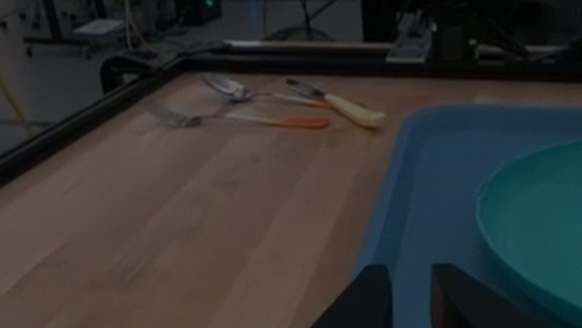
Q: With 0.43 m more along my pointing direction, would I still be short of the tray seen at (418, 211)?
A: Nope
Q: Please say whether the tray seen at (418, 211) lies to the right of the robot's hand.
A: Yep
